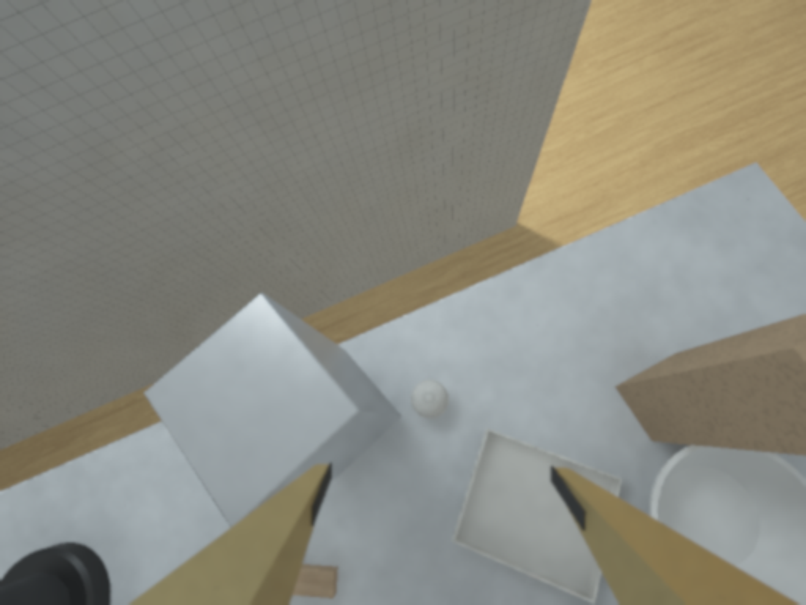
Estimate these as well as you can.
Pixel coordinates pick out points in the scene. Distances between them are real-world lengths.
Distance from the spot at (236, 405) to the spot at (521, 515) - 9.4 inches
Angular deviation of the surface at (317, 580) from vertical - 90°
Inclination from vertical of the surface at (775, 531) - 31°
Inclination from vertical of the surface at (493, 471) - 90°
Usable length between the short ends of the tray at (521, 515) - 3.9 inches
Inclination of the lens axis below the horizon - 73°
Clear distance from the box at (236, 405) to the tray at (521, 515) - 2.6 inches
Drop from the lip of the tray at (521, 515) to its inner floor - 0.4 inches
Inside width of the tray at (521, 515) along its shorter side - 3.2 inches
